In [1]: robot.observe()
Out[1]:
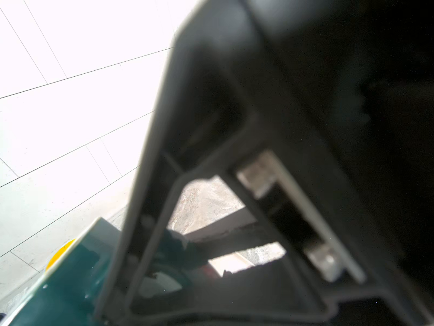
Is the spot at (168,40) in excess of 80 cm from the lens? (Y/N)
N

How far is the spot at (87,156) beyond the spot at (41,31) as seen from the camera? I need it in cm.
10.6 cm

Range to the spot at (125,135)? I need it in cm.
51.7 cm

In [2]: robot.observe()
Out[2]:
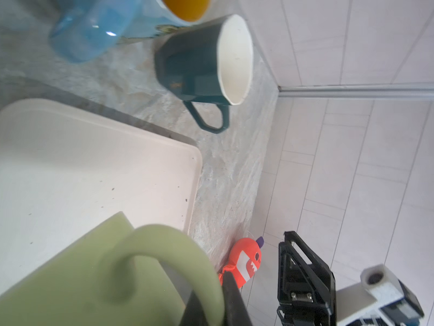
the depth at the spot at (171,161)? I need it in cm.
30.2 cm

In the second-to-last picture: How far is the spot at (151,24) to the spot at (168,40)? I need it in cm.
5.6 cm

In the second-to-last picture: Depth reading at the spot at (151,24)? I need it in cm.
50.1 cm

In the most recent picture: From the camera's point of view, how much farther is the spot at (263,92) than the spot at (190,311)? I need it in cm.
53.3 cm

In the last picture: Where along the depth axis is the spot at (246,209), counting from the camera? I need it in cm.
66.9 cm

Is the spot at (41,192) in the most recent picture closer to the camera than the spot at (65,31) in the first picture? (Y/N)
Y

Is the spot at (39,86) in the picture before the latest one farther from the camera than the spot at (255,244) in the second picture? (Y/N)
N

